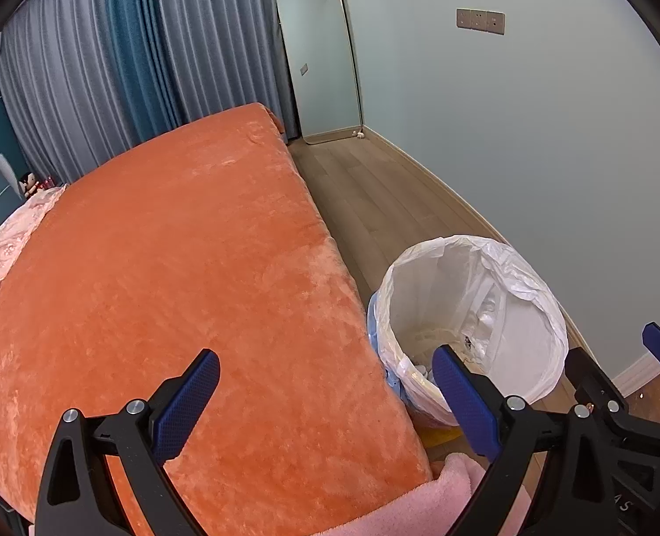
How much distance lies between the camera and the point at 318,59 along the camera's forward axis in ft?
5.062

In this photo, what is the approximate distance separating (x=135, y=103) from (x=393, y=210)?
1881 millimetres

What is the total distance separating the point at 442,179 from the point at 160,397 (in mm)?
1466

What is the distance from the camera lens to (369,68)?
1480mm

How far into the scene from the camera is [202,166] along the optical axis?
0.708 m

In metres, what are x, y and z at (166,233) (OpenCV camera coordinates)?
(-0.347, -0.074, 0.496)

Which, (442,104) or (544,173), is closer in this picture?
(544,173)

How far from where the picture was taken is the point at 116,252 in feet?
1.579

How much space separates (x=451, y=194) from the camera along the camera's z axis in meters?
1.222

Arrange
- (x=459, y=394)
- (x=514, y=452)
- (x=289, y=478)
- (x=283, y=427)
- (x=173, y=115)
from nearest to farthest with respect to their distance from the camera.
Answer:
(x=514, y=452), (x=459, y=394), (x=289, y=478), (x=283, y=427), (x=173, y=115)

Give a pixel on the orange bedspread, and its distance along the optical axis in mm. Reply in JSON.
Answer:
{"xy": [170, 271], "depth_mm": 415}

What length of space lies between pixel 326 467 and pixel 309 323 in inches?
6.74

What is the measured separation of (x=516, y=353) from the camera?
324mm

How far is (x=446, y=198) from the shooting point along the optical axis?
126.6 centimetres

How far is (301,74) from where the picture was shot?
159.1cm

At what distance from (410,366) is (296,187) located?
0.451 meters

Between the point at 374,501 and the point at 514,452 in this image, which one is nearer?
the point at 514,452

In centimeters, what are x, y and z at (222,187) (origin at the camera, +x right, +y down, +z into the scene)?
(-25.4, -19.0, 58.6)
